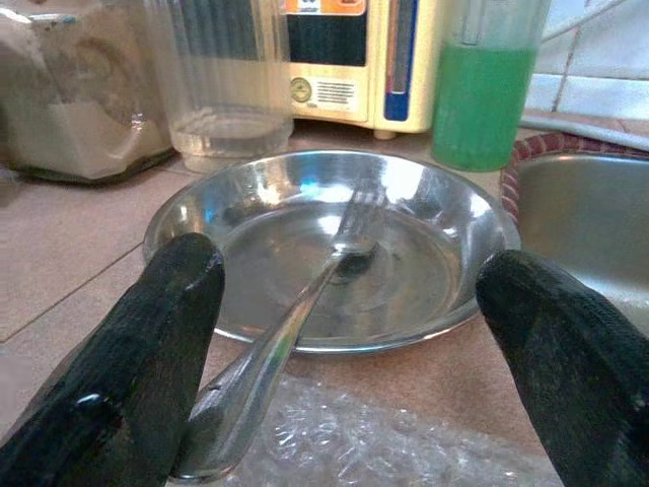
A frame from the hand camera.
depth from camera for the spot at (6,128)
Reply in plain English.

It's roughly 25.5 cm from the lens.

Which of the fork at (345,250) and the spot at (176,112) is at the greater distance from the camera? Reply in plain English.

The farther one is the spot at (176,112).

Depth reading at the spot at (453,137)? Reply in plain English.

It's about 29.0 cm away.

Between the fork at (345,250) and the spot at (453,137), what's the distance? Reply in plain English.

It's about 13.9 cm.

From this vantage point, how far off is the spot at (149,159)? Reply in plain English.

It's roughly 28.9 cm from the lens.

